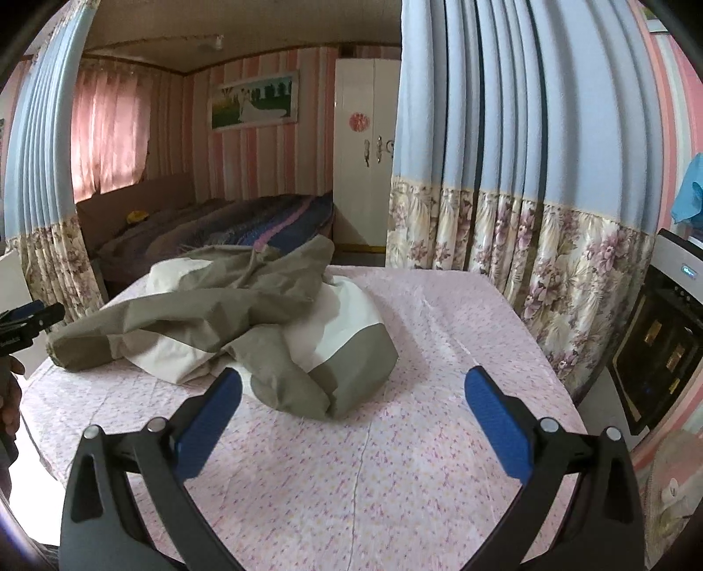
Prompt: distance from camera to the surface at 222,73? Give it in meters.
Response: About 2.477 meters.

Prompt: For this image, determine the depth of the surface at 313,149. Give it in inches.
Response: About 118.3 inches.

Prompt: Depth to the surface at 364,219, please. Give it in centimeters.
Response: About 278.3 centimeters.

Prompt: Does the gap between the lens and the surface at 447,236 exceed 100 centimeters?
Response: No.

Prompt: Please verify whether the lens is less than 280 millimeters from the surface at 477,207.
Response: No.

